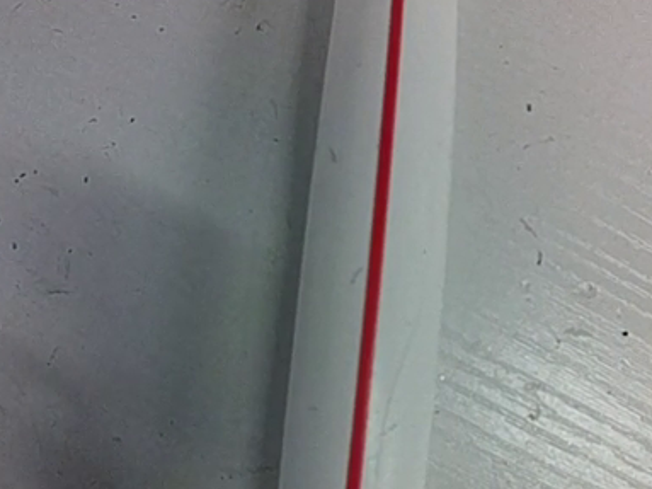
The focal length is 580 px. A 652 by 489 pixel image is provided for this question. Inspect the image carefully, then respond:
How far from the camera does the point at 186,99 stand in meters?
0.12

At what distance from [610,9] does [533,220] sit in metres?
0.06

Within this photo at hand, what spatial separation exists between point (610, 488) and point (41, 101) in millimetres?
155

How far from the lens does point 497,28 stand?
12.4 centimetres

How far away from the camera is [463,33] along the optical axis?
0.12 meters

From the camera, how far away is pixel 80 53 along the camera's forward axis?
0.13 meters

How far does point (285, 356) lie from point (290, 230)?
0.083 feet

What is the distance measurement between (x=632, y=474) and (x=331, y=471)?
0.06 m

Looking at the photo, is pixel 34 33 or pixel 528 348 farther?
pixel 34 33

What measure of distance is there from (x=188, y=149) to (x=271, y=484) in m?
0.07

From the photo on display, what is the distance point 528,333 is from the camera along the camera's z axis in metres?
0.11

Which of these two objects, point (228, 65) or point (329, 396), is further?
point (228, 65)

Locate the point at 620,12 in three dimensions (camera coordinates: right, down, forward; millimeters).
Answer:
(72, -58, 123)

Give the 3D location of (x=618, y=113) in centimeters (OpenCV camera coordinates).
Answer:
(6.6, -3.1, 11.7)

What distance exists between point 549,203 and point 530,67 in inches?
1.27

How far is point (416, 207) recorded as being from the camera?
11.1 cm

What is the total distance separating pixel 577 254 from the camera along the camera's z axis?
0.11 metres

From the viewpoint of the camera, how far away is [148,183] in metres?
0.12

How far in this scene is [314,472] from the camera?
0.10m

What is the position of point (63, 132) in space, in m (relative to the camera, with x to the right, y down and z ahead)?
(-0.061, -0.027, 0.126)

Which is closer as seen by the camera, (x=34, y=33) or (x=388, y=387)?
(x=388, y=387)
